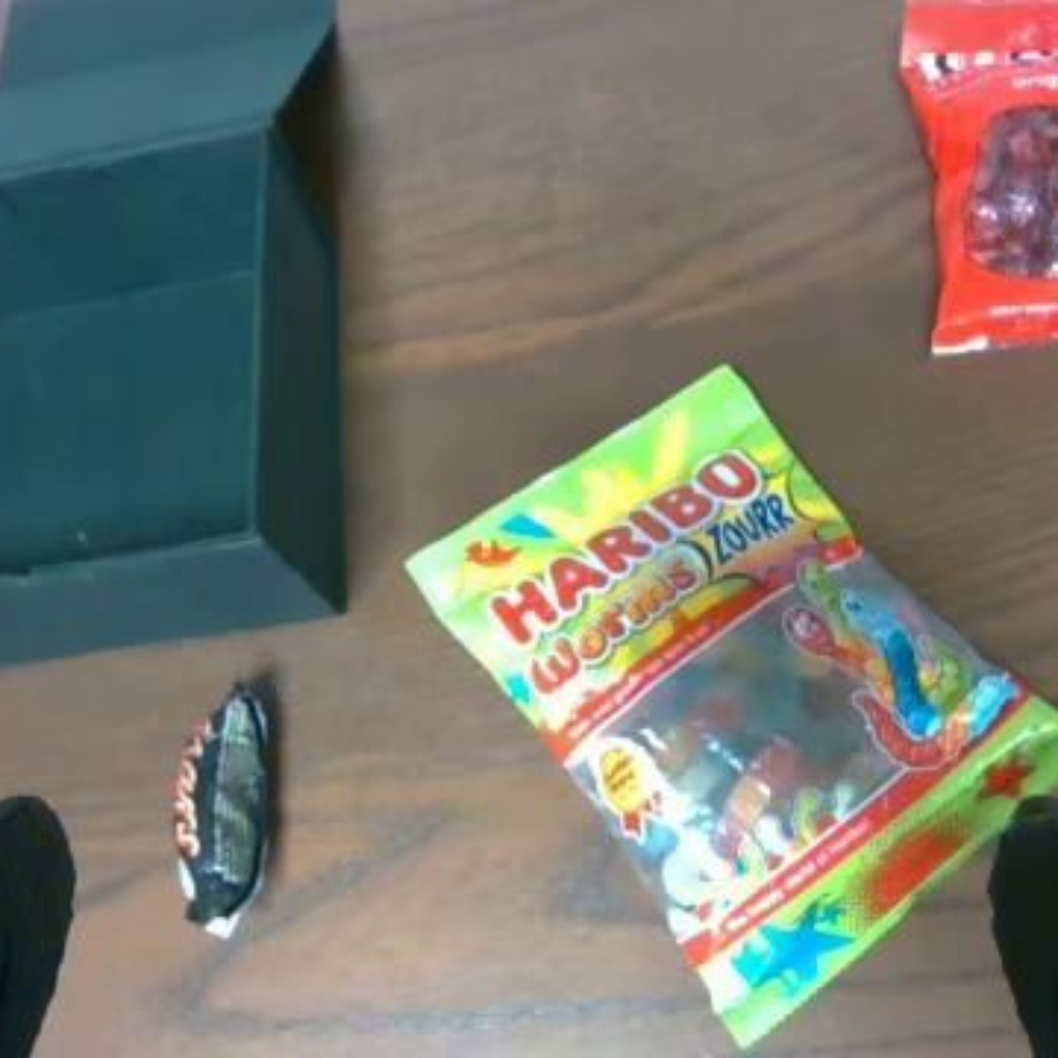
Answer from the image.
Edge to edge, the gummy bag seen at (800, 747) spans 127 mm.
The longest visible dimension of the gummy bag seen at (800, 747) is 181 mm.
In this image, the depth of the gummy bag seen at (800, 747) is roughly 292 mm.
